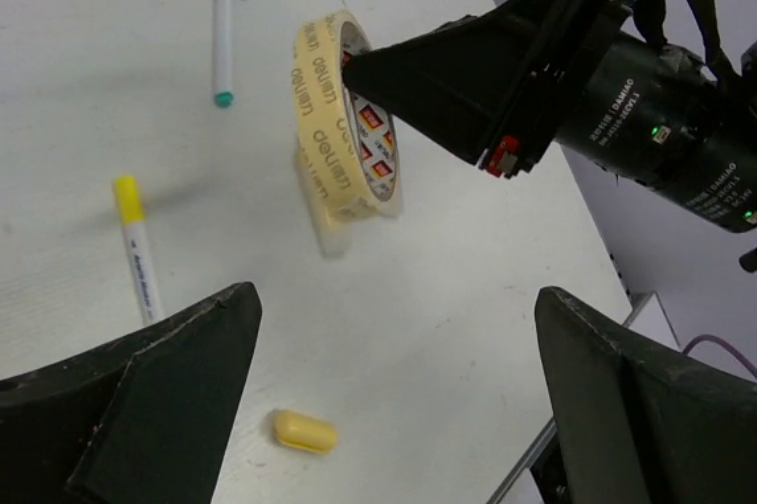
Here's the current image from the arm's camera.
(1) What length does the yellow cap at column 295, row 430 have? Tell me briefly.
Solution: Around 4.6 cm, longest side.
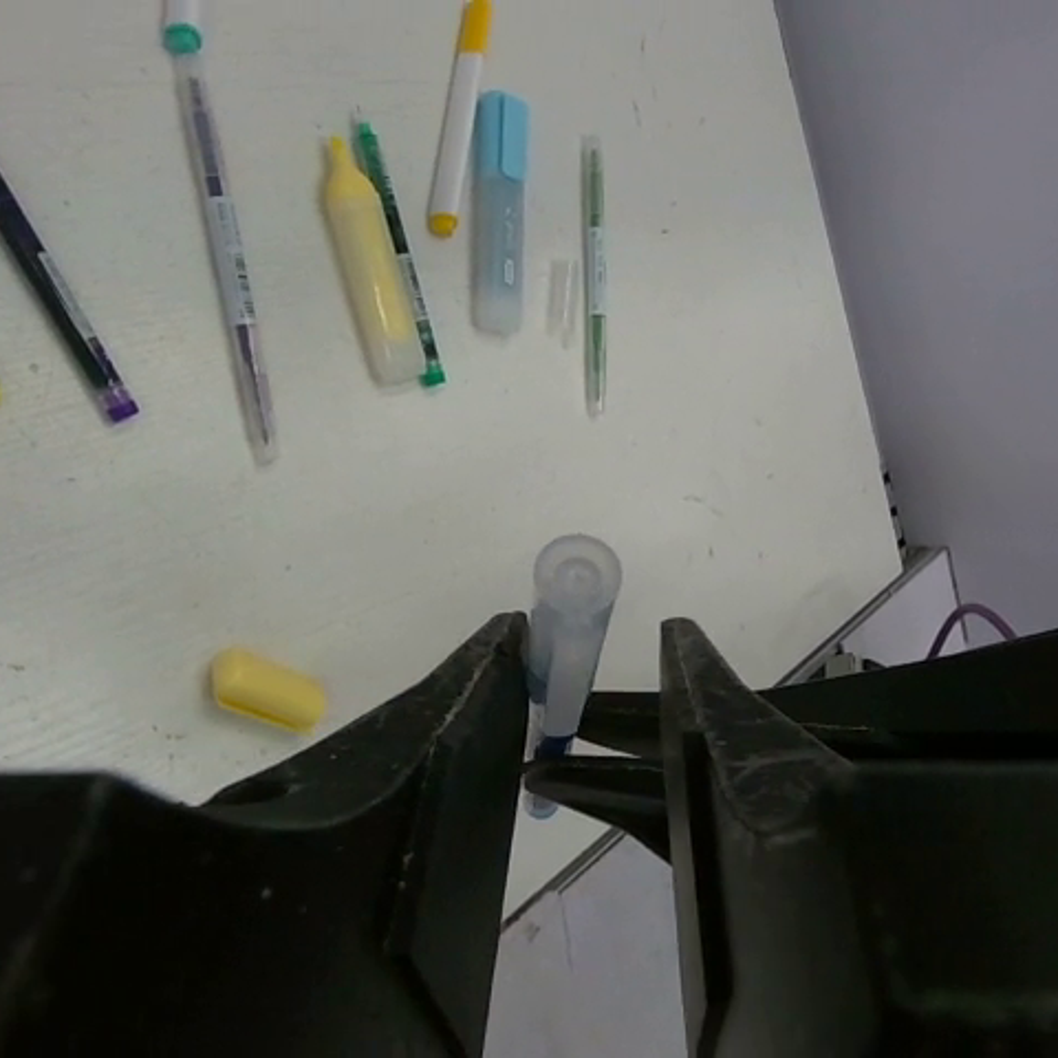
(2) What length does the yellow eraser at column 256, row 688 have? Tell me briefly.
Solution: Around 4.3 cm, longest side.
